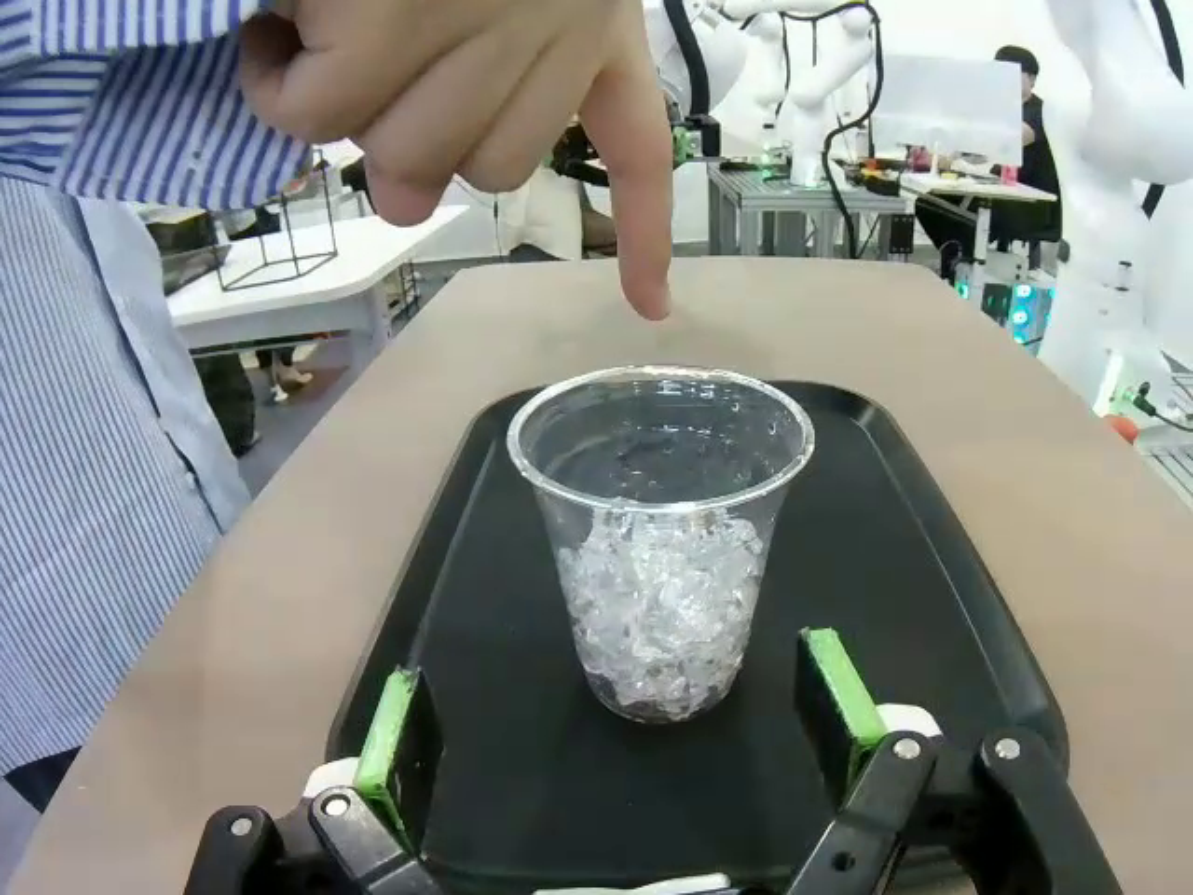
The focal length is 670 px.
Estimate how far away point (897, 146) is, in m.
2.178
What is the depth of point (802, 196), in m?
2.121
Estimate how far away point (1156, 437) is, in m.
0.595
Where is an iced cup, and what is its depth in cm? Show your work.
Pixel: (660, 470)
Endpoints: (636, 367), (737, 668)
Size in the image = √((737 − 636)² + (668 − 367)²) = 317 px
Physical size ≈ 11.4 cm
Depth = focal length × physical size / size in the image = 670 × 11.4 / 317 = 24.1 cm
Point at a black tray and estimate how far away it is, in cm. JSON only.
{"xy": [556, 793], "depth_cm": 21.5}
